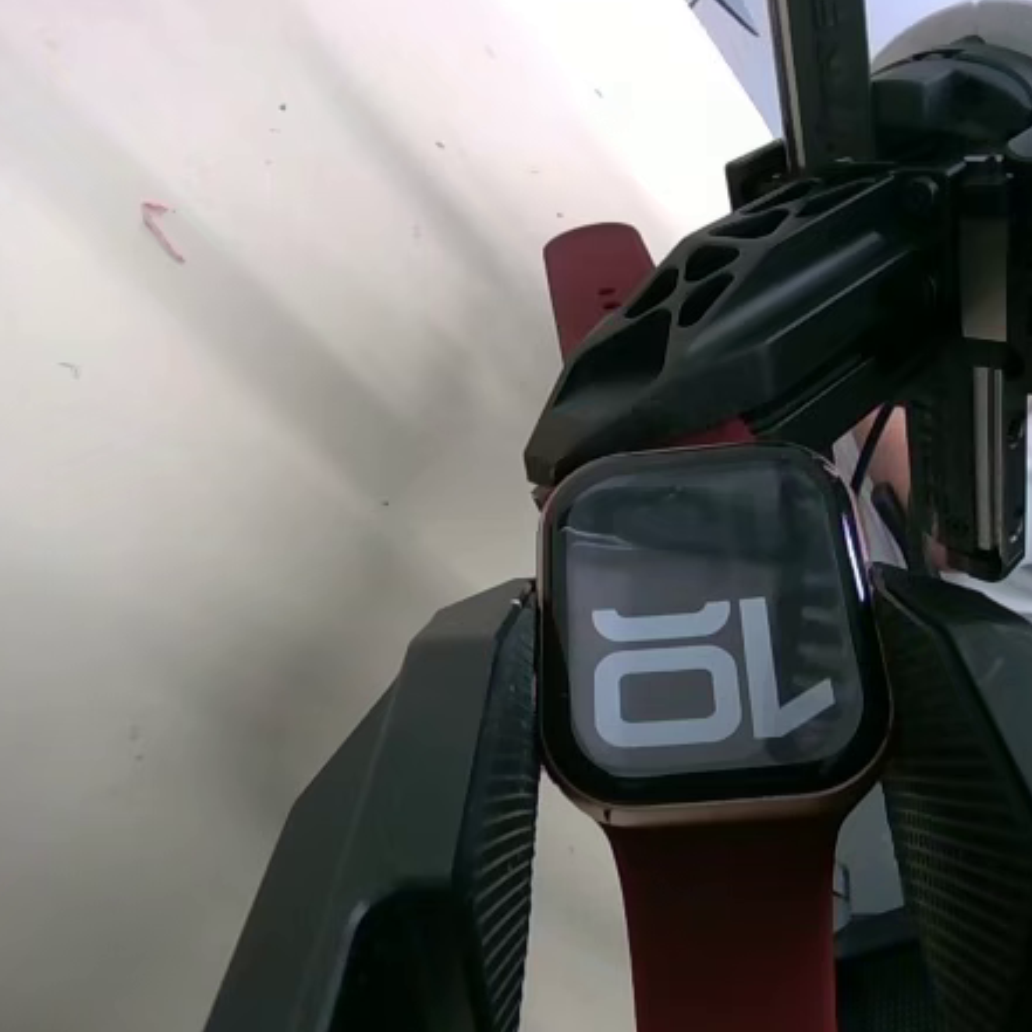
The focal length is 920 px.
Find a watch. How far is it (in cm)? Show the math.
Location: (712, 675)
Opposite edges: (546, 758), (881, 758)
Size in pixels = 881 − 546 = 335 px
True size ≈ 3.1 cm
Distance = focal length × true size / size in pixels = 920 × 3.1 / 335 = 8.5 cm
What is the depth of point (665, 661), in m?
0.089
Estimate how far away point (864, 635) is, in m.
0.089
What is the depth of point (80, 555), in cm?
13.5
